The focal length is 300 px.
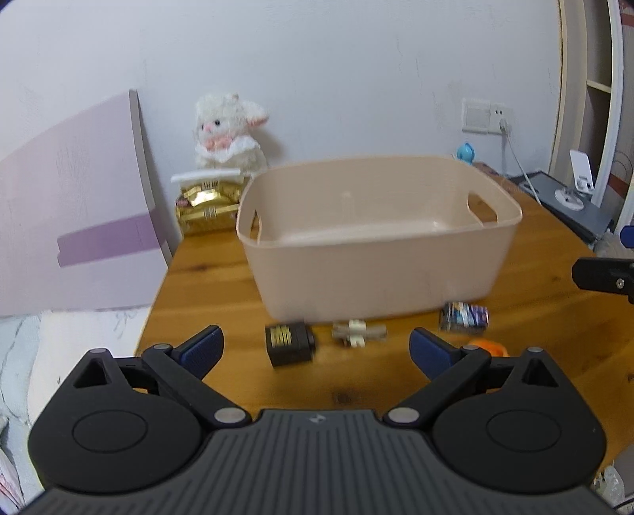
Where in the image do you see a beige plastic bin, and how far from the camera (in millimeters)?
[376, 253], 243 millimeters

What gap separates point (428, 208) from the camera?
1.450 ft

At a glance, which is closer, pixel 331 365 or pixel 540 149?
pixel 331 365

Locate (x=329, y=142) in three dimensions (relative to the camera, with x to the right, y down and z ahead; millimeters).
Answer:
(29, -271, 661)

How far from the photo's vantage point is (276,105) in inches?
23.42

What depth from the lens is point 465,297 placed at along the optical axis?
30.0 cm

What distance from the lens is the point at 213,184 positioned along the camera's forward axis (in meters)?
0.48

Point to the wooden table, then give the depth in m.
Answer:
[197, 285], 0.392 m

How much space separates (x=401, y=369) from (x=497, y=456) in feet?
0.79

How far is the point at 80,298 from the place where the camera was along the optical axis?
0.67 metres

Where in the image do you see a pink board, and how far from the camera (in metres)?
(75, 205), 0.554 metres

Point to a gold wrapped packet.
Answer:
(208, 205)

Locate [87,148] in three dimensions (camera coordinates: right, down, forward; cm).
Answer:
(-54.5, -25.8, 50.7)

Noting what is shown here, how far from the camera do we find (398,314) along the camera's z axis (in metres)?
0.31

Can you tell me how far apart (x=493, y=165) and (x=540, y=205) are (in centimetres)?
27.7

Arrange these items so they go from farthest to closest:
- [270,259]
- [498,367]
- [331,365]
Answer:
1. [331,365]
2. [270,259]
3. [498,367]

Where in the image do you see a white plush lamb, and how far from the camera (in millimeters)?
[228, 133], 517 millimeters

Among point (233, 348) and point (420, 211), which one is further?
point (420, 211)

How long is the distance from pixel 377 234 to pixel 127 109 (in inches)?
23.18

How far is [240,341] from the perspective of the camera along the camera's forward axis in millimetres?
309

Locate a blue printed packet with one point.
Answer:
[463,317]

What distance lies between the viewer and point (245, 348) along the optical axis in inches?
11.84

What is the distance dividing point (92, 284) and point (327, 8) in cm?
91.6
